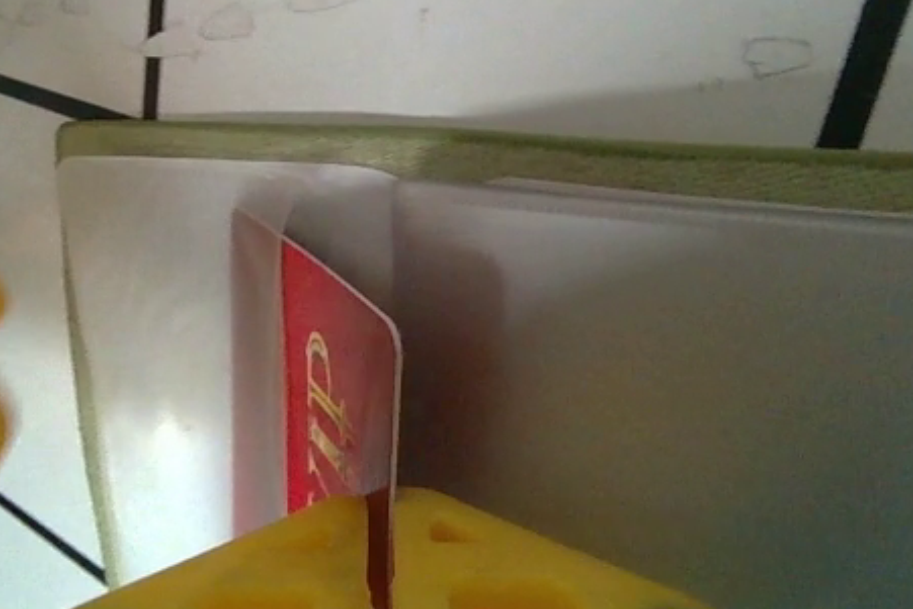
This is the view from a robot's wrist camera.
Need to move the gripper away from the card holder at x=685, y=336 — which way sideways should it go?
Left
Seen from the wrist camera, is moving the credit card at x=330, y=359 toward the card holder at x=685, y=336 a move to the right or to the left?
Right
